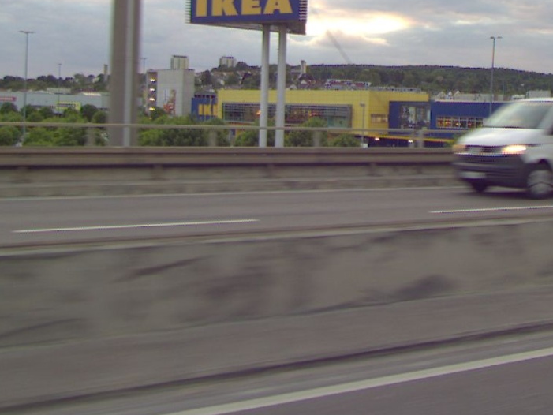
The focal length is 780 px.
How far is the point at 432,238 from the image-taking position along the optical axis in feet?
20.3

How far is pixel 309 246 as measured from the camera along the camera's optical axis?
5.77 metres

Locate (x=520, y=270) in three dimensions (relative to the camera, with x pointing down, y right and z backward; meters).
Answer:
(0.52, 2.10, -6.61)

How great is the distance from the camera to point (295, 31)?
257ft

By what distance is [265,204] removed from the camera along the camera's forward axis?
1243 cm

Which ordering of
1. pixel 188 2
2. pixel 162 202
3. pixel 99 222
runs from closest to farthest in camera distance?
pixel 99 222 → pixel 162 202 → pixel 188 2

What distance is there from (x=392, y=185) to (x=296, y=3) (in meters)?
54.3

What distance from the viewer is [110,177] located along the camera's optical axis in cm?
1455

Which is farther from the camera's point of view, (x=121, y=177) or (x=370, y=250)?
(x=121, y=177)

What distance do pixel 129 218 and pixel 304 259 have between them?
524cm

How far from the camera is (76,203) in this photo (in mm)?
12229

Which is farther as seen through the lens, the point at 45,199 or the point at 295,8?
the point at 295,8

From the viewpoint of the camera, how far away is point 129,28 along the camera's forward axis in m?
19.3

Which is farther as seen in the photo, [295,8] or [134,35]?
[295,8]

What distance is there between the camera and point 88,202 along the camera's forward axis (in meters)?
12.7

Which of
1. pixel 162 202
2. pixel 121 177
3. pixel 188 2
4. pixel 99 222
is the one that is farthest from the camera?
pixel 188 2

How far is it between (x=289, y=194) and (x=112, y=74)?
7610mm

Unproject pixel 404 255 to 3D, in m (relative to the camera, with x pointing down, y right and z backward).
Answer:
(0.36, 1.02, -6.14)

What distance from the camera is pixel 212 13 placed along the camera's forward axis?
72.8 metres

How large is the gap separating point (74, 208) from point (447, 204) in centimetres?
578

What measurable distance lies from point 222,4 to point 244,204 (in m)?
62.5

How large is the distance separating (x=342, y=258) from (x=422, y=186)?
1091 cm

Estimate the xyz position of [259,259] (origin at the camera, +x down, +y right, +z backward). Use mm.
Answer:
(344, -109, -5552)
